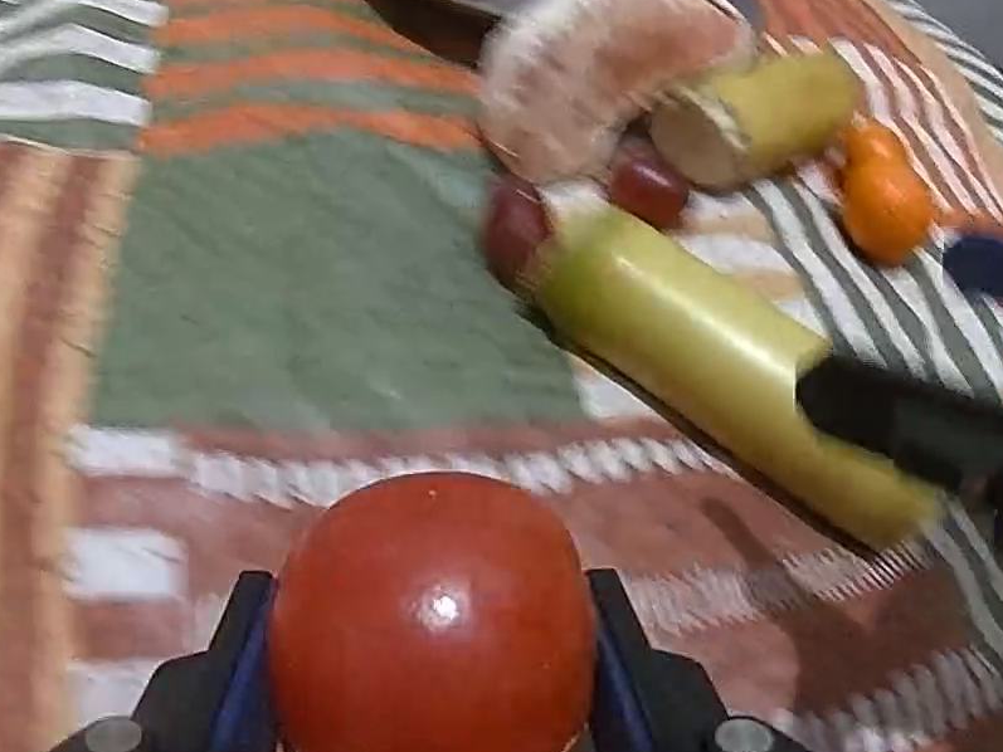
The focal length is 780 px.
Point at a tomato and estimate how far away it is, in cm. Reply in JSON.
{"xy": [433, 625], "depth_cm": 8.8}
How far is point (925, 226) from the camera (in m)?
0.228
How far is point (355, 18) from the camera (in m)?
0.244
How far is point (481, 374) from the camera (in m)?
0.174
